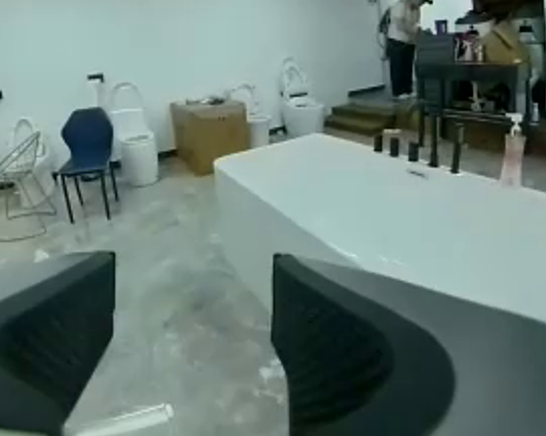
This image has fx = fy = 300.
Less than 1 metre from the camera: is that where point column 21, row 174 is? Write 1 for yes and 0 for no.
0
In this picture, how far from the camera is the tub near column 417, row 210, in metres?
1.07 metres.
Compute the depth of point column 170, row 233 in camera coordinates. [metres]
2.05 metres.
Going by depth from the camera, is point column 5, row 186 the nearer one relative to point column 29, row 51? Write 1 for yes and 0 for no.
0
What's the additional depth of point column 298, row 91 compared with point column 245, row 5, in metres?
0.72 metres.
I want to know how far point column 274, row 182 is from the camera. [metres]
1.31 metres.
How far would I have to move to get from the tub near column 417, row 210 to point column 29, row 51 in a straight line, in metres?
3.49 metres.
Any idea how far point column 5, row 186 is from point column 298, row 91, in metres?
3.75 metres.
